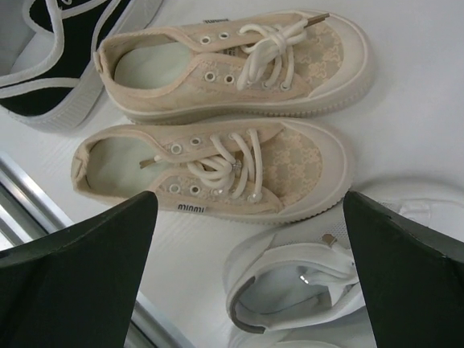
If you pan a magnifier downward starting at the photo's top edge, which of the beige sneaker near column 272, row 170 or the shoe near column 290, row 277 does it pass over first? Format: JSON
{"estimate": "the beige sneaker"}
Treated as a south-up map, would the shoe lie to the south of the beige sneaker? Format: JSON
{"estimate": "no"}
